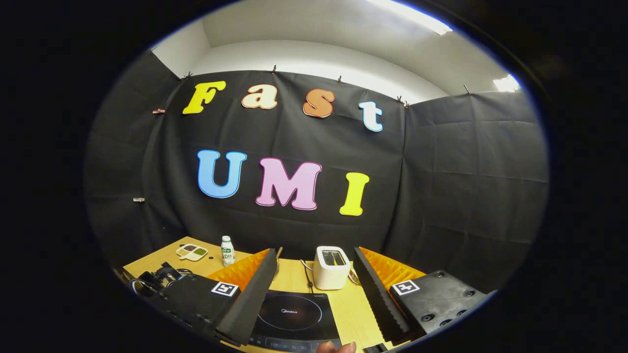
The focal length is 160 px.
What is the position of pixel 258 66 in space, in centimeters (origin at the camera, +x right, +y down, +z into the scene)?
(-48.8, -111.6, 96.0)

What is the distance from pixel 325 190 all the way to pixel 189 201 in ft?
2.971

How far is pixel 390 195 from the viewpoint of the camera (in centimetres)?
107.8

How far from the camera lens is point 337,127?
1035mm

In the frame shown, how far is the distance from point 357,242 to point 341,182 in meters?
0.500

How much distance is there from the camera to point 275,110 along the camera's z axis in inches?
37.82

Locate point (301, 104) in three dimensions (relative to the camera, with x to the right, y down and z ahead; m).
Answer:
(-0.097, -0.613, 1.005)

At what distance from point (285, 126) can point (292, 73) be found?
581 millimetres

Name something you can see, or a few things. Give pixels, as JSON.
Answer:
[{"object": "cooktop", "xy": [289, 314]}]

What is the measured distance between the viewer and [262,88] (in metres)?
0.927

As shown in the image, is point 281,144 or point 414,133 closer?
point 281,144

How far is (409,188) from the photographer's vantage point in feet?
3.434

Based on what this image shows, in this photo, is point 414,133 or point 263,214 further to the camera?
point 414,133

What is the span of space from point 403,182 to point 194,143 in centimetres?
152.3

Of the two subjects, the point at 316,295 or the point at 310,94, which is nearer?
the point at 316,295

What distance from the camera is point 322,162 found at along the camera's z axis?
0.997m

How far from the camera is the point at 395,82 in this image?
1.289 metres

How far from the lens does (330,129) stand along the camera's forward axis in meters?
1.025
